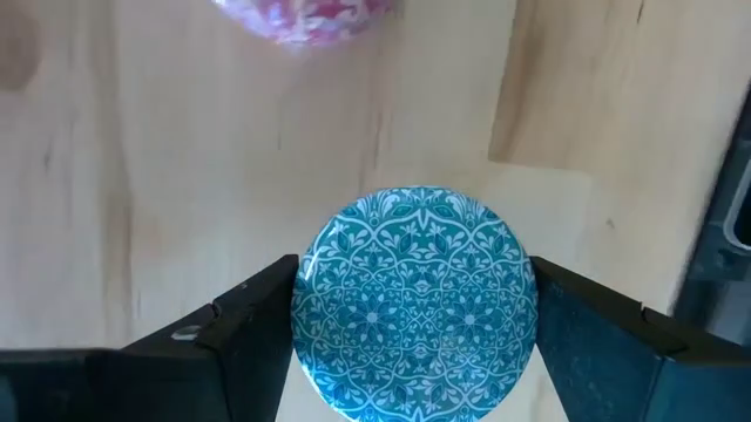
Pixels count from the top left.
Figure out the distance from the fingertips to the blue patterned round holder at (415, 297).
2.3 centimeters
